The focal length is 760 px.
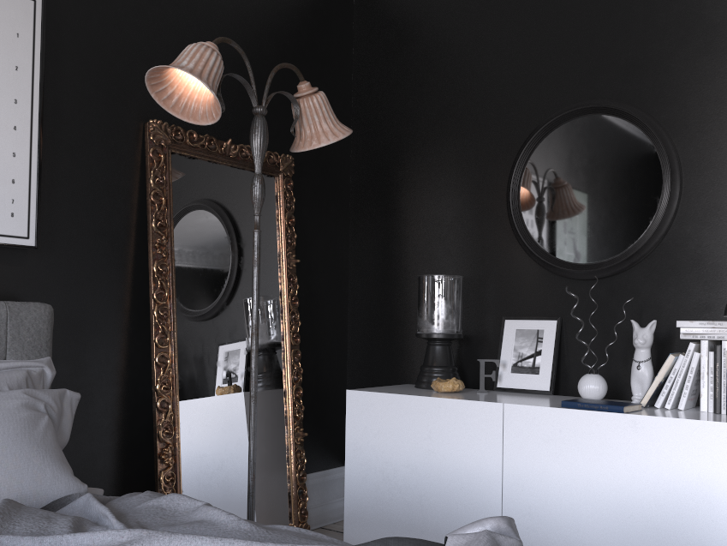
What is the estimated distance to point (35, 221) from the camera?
319 centimetres

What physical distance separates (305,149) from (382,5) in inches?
67.9

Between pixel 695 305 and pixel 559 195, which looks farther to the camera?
pixel 559 195

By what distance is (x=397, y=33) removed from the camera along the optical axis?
4755mm

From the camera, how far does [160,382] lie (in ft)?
11.6

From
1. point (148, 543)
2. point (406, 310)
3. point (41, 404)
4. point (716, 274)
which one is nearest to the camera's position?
point (148, 543)

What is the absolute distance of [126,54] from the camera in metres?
3.63

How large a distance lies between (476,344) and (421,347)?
1.22 feet

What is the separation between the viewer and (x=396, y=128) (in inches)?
186

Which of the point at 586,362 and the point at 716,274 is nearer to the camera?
the point at 716,274

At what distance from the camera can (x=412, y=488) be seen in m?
3.69

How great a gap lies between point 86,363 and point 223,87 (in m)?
1.62

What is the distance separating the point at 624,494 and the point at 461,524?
81 cm

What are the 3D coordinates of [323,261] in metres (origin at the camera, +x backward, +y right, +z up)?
(-4.68, -0.25, 0.07)

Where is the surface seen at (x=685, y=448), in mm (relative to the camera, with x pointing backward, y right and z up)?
(-2921, 1263, -688)

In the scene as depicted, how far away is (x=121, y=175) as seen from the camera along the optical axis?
3579 mm

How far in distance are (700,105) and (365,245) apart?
2.09 m

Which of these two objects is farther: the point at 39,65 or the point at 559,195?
the point at 559,195

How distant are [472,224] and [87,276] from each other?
6.84ft

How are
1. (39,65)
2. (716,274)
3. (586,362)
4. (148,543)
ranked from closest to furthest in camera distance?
(148,543) → (39,65) → (716,274) → (586,362)

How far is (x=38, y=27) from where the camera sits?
324 cm

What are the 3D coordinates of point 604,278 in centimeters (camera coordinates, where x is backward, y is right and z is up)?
(-383, 123, -3)

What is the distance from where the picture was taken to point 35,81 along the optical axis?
3.22 metres
